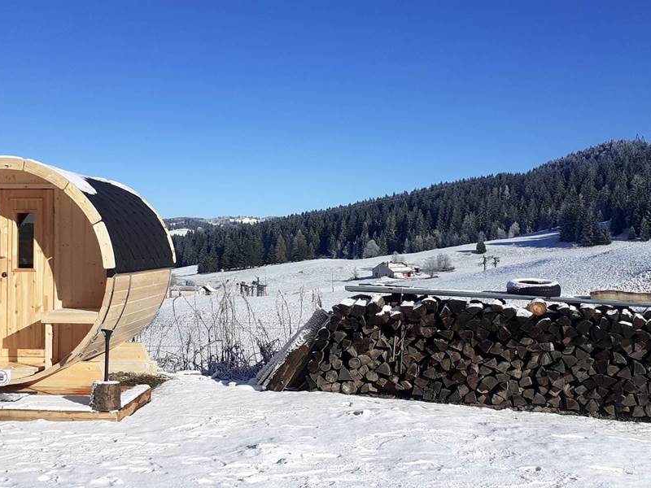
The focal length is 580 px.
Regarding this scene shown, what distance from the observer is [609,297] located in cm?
763

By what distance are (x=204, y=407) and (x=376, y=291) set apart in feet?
8.65

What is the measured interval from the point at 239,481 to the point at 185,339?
32.3ft

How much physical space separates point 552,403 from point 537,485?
8.63 feet

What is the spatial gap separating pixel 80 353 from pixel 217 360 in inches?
122

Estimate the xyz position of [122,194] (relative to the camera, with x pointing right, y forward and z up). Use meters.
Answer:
(-2.70, 7.70, 0.65)

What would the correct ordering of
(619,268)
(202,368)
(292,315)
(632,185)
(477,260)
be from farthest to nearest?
(632,185) > (477,260) > (619,268) > (292,315) > (202,368)

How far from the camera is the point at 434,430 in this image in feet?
18.8

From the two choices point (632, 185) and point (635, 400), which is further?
point (632, 185)

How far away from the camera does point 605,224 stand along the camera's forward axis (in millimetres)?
67861

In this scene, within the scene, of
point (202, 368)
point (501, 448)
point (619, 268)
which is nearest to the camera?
point (501, 448)

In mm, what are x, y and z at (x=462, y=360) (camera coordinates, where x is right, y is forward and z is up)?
(1666, 6991, -1420)

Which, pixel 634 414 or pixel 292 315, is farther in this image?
pixel 292 315

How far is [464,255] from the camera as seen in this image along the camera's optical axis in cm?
6257

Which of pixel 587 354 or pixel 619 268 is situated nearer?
pixel 587 354

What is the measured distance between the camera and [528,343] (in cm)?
682

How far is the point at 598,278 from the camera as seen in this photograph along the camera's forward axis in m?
25.3

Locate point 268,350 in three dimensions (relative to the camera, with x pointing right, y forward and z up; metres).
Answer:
(-0.89, 8.98, -1.67)

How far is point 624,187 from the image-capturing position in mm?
78099

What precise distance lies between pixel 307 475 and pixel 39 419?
3.18 m

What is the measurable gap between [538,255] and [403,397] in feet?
173

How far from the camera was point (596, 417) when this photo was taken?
21.8ft

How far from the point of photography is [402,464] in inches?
189
